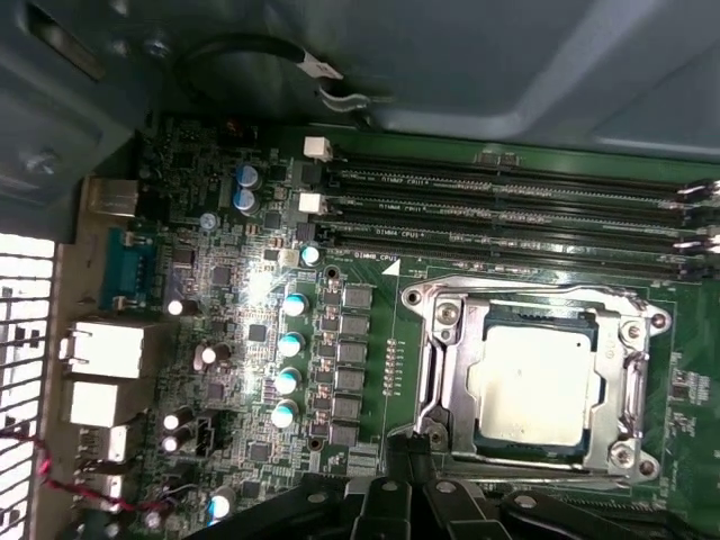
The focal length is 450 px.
Looking through the camera, the silvery cpu cover at x=615, y=383 is about 163 mm away.
Straight-line distance, the surface at x=470, y=167 to the silvery cpu cover at x=615, y=383: 97 mm.
Checking the surface at x=26, y=348 against the surface at x=290, y=108, the farther from the camera turns out to be the surface at x=290, y=108.
